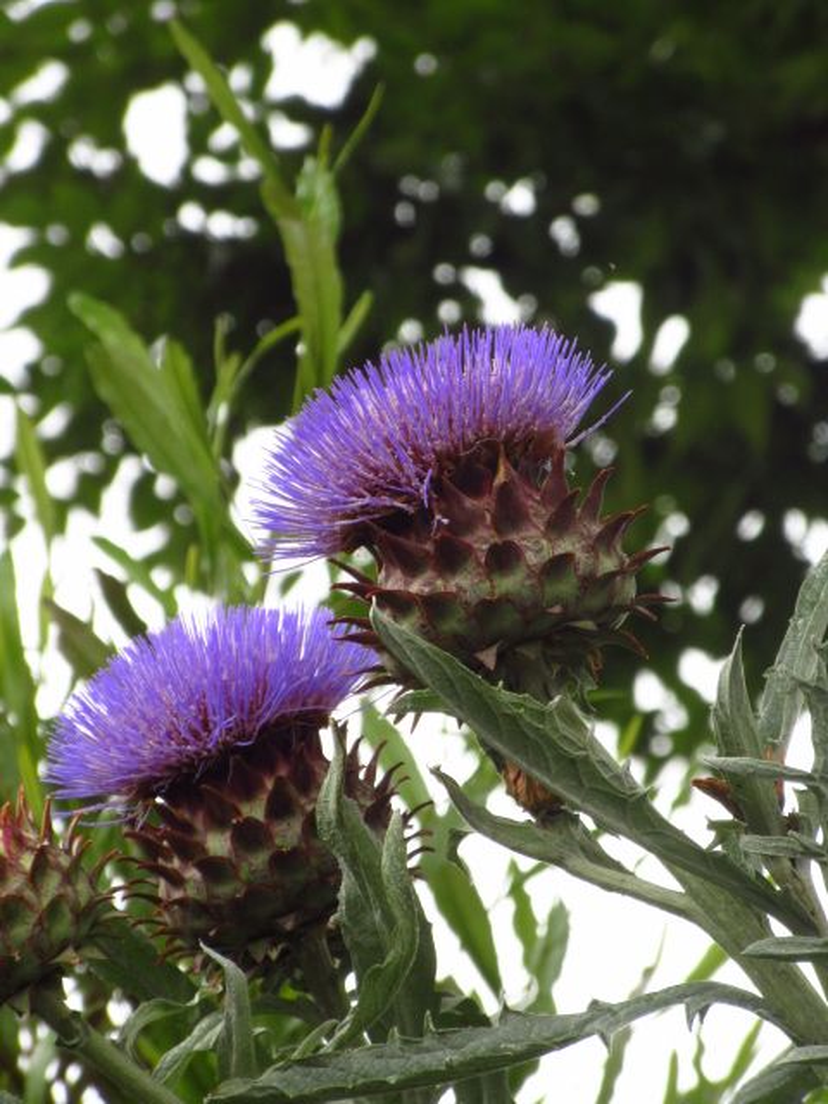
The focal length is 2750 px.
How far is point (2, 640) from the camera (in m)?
0.827
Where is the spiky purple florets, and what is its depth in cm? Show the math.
Position in the image: (418, 430)
Endpoints: (256, 509), (583, 354)
Apparent span = √((583 - 256)² + (509 - 354)²) = 362 px
True span ≈ 8.8 cm
Depth = focal length · true span / apparent span = 2750 · 8.8 / 362 = 66.9 cm
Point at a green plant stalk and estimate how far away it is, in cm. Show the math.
Position in the image: (321, 977)
Endpoints: (307, 934), (337, 1018)
Apparent span = √((337 - 307)² + (1018 - 934)²) = 89 px
True span ≈ 2.2 cm
Depth = focal length · true span / apparent span = 2750 · 2.2 / 89 = 68.0 cm
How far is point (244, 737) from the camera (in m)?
0.696
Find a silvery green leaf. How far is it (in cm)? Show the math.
Position in the image: (463, 1049)
Endpoints: (214, 1101), (758, 997)
Apparent span = √((758 - 214)² + (1101 - 997)²) = 554 px
True span ≈ 11.5 cm
Depth = focal length · true span / apparent span = 2750 · 11.5 / 554 = 57.1 cm
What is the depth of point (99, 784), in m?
0.691
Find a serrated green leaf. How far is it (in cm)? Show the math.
Position in the image: (573, 766)
Endpoints: (373, 621), (808, 922)
Apparent span = √((808 - 373)² + (922 - 621)²) = 529 px
True span ≈ 11.5 cm
Depth = focal length · true span / apparent span = 2750 · 11.5 / 529 = 59.8 cm
